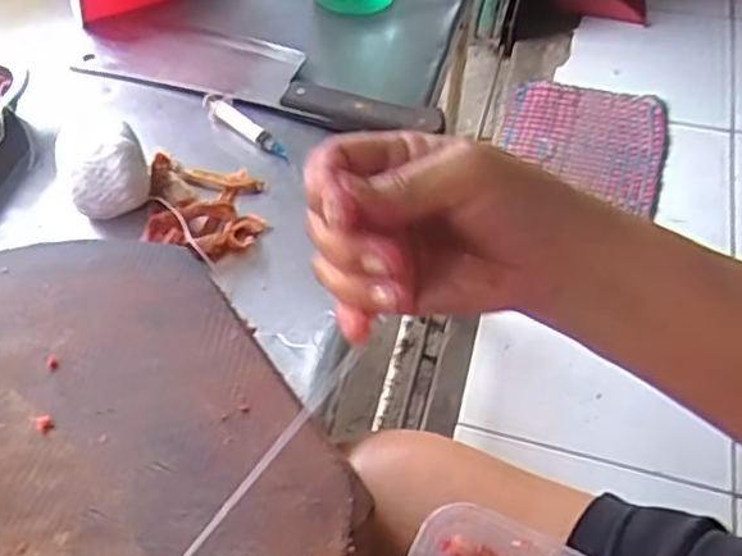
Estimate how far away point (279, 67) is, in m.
0.659
